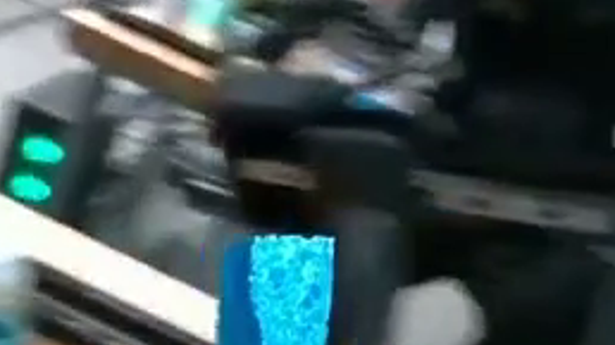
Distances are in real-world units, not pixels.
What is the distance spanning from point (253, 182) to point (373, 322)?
0.08m

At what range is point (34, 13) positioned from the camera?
15.357 ft

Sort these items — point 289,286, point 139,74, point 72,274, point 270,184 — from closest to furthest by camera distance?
1. point 289,286
2. point 270,184
3. point 72,274
4. point 139,74

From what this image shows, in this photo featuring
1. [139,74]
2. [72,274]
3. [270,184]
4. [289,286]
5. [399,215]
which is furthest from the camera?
[139,74]

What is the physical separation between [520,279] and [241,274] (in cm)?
15.2

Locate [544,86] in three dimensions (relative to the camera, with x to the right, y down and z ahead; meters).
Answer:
(0.065, -0.023, 0.232)

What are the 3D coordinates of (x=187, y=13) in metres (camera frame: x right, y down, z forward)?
(-0.302, -0.388, 1.943)

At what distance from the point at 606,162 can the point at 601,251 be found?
25mm

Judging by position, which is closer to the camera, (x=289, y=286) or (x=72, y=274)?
(x=289, y=286)

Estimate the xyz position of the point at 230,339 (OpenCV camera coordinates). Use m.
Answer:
(-0.011, 0.023, 0.106)

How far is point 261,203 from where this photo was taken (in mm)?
267

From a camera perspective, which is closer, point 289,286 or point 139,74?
point 289,286

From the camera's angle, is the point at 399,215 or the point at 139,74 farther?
the point at 139,74

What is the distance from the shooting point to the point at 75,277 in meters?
0.67

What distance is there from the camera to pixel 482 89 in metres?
0.23

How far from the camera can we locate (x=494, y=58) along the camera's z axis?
0.23m

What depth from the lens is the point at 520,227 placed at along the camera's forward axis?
0.766 ft

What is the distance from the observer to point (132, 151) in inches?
101.78

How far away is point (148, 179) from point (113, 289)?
198.8 cm

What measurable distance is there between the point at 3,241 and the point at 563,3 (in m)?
0.29

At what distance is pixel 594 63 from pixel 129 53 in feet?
4.93

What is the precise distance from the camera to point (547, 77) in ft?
0.76

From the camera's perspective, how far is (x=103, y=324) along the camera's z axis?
638 millimetres
